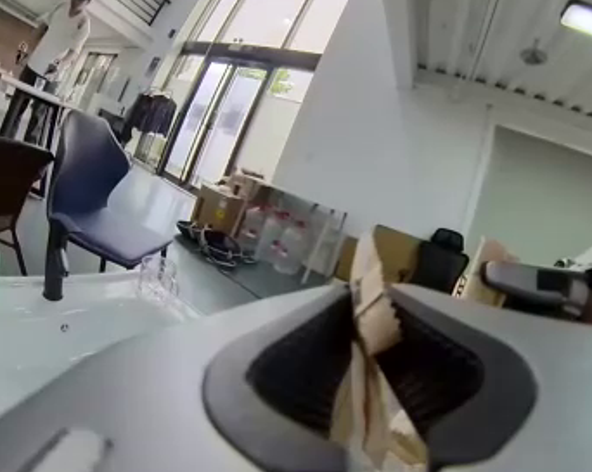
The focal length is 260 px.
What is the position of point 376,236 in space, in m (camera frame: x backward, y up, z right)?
(-2.765, -0.022, 0.856)

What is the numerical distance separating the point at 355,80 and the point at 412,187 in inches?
60.97

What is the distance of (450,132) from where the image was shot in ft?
7.773

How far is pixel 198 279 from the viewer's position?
1919 mm

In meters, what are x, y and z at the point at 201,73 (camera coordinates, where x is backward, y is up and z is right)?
(-4.213, 2.857, -1.889)

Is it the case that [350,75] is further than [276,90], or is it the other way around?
[276,90]

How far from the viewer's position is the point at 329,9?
10.400ft

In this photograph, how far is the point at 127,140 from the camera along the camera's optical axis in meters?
4.541

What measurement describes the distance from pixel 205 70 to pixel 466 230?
4.990 metres

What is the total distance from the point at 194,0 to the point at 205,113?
282.8cm

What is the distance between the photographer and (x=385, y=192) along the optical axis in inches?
107.89

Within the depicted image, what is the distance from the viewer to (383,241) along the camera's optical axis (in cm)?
273.2

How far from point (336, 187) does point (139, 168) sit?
3715 millimetres

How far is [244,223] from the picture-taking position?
2.845 metres

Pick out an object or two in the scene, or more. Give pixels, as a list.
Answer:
- package (369, 370)

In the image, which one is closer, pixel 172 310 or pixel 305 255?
pixel 172 310

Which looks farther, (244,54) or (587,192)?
(244,54)

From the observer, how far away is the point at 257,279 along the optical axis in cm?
226.0
